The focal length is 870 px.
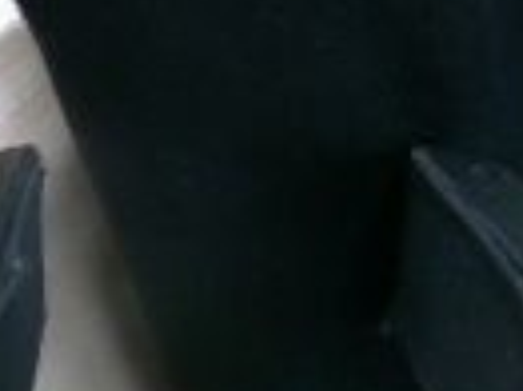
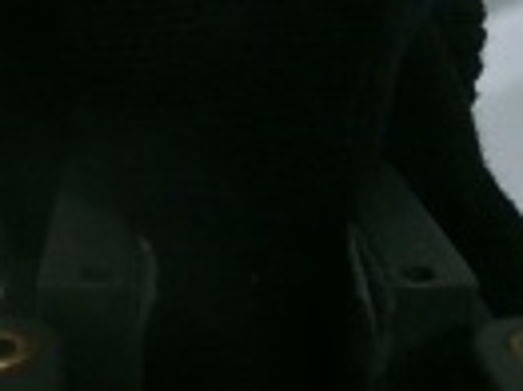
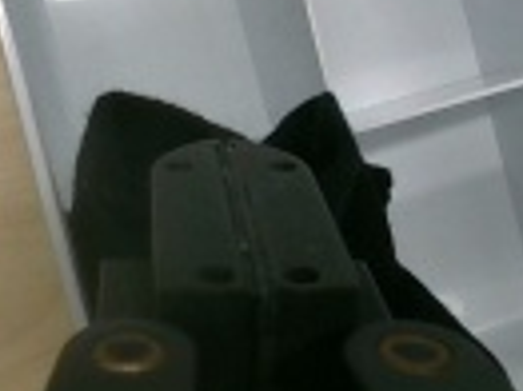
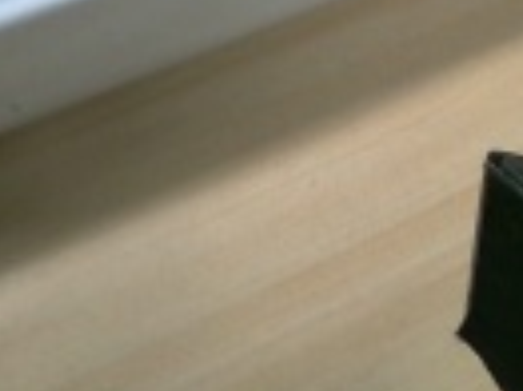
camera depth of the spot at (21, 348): 6.3 inches.
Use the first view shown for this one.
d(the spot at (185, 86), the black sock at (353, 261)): 1.1 inches.
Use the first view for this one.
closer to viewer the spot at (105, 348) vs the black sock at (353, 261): The black sock at (353, 261).
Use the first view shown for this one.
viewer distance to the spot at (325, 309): 4.0 inches.
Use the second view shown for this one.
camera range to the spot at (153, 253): 3.4 inches.
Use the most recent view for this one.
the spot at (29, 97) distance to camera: 5.5 inches.
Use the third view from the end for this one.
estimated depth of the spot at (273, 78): 3.1 inches.
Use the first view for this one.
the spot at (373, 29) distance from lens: 3.6 inches.
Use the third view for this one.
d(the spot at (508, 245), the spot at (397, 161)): 1.6 inches.
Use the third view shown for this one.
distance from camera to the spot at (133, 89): 9.0 inches.
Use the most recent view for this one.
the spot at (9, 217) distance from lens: 6.5 inches.
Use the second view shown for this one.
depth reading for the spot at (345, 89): 3.2 inches.
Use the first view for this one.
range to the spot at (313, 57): 3.6 inches.
